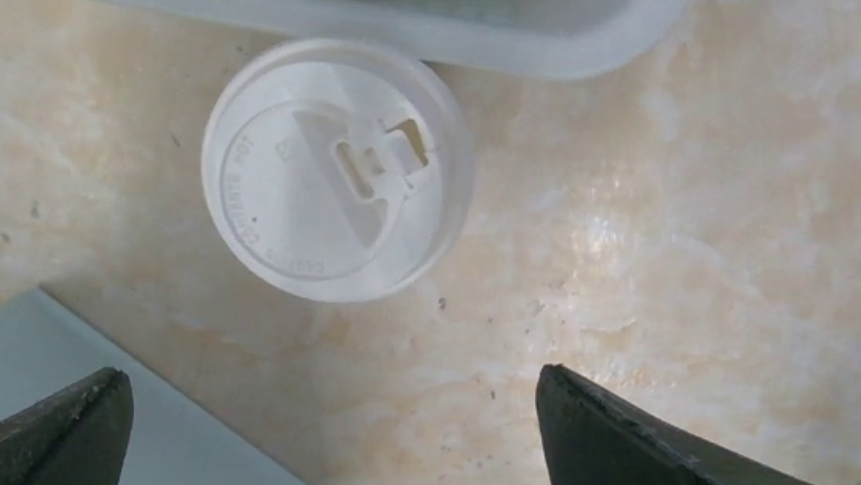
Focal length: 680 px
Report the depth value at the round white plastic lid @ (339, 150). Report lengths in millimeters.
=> Estimated at 209 mm.
